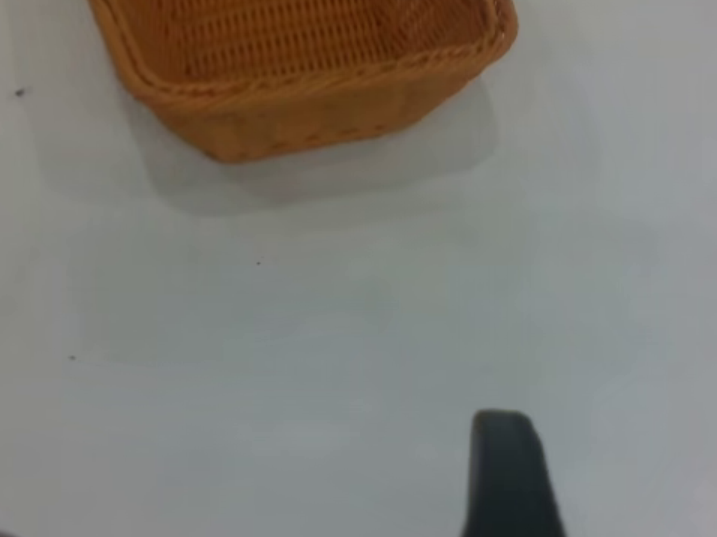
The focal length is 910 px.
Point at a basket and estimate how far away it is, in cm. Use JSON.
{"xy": [284, 17], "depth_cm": 54.4}
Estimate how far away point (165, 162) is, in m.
0.51
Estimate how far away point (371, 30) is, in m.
0.54
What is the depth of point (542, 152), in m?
0.52
